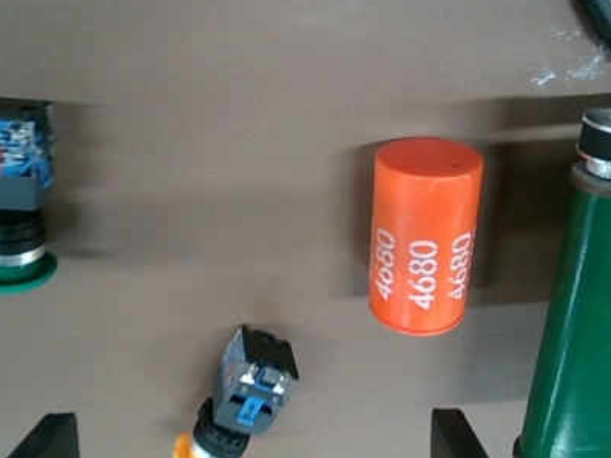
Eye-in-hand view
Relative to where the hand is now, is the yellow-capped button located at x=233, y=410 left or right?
Left.

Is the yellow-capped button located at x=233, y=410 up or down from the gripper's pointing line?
Down.

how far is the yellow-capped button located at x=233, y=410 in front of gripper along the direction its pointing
12.3 cm.

